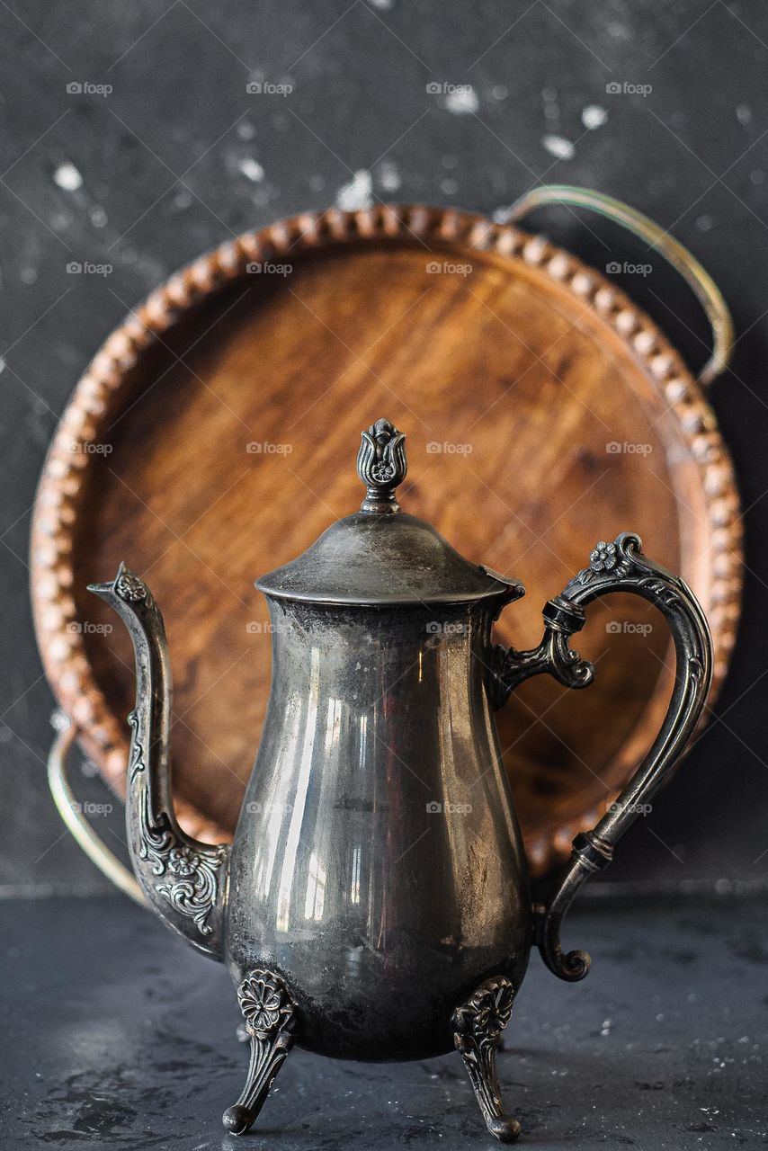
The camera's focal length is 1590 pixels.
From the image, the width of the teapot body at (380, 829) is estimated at 0.10 m.
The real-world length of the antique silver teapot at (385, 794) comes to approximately 0.26 m.
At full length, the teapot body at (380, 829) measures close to 0.16 m.
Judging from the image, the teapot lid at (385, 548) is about 0.09 m long.
